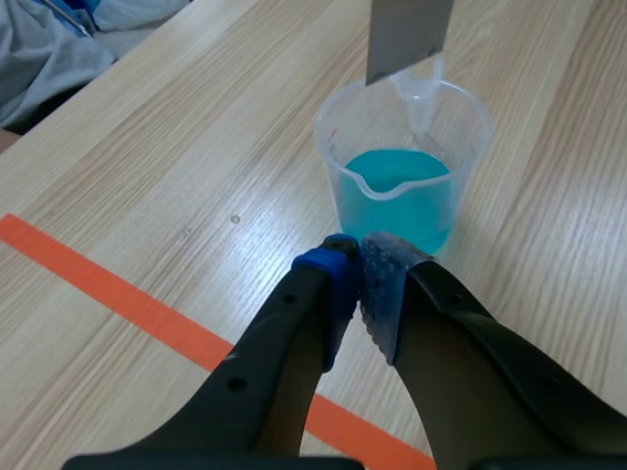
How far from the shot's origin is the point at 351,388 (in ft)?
0.79

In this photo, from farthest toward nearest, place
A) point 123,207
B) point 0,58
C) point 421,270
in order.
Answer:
point 0,58, point 123,207, point 421,270

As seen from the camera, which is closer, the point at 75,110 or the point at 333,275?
the point at 333,275

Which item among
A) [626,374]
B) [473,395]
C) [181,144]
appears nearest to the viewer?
[473,395]

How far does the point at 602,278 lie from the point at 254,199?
237mm

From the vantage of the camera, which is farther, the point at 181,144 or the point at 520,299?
the point at 181,144

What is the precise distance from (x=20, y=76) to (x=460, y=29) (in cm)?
55.6

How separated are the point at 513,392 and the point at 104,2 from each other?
2.23 metres

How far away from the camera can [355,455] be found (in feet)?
0.73

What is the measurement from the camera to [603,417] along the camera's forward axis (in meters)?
0.06

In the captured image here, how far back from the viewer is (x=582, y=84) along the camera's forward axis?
35.9 cm

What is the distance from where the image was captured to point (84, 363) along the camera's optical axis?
0.871ft

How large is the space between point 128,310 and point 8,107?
45.5cm

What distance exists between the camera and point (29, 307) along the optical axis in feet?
0.95

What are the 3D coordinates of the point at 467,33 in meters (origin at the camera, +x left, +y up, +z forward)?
(-0.149, 0.195, 0.414)

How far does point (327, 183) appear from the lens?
326mm

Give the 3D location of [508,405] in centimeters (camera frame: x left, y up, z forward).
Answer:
(-3.0, -2.7, 6.7)

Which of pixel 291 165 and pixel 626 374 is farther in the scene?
pixel 291 165

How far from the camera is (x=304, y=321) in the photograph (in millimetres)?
85

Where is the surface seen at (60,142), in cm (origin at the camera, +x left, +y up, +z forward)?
(22.1, 8.1, 38.2)

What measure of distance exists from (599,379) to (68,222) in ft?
1.20

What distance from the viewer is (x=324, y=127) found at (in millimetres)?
251

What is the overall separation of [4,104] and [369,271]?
643 millimetres
